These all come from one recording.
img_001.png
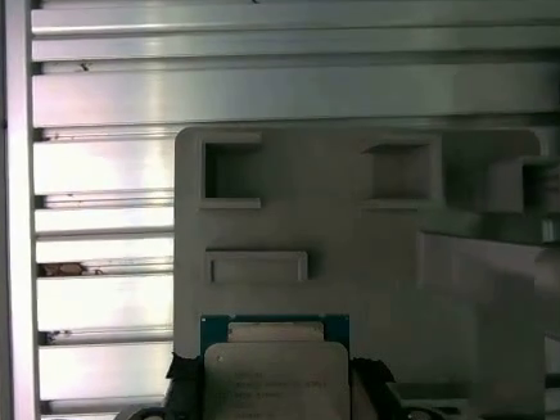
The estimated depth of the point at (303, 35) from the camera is 30.2 centimetres.
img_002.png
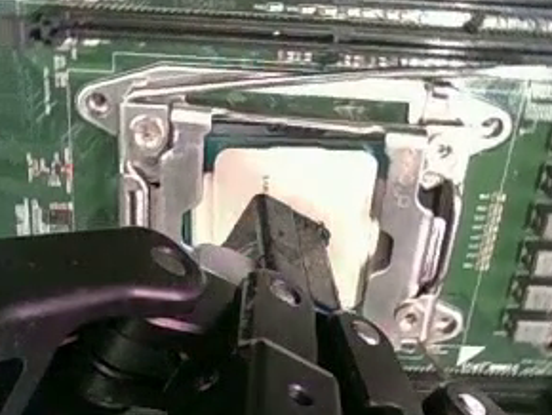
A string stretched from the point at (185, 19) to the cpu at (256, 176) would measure 3.9 centimetres.
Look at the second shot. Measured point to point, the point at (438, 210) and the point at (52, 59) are 10.1 centimetres apart.
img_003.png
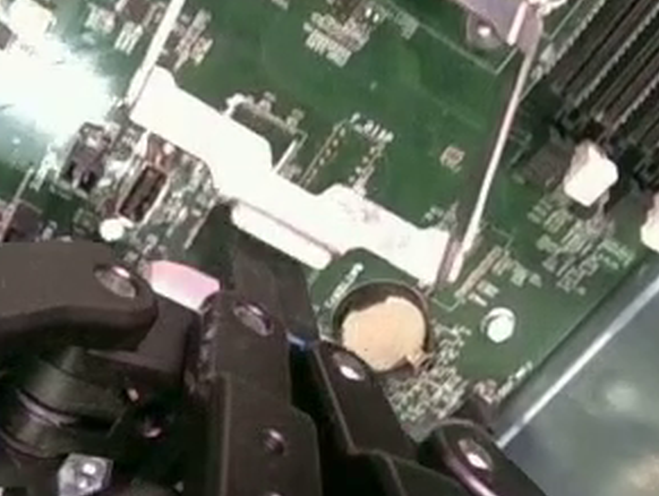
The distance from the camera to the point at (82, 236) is 19.5 centimetres.
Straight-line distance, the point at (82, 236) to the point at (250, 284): 6.6 centimetres.
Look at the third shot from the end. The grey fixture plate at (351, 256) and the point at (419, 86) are 11.0 centimetres apart.
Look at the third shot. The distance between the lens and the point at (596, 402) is 21.5 centimetres.
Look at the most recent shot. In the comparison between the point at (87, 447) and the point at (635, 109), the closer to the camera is the point at (87, 447).
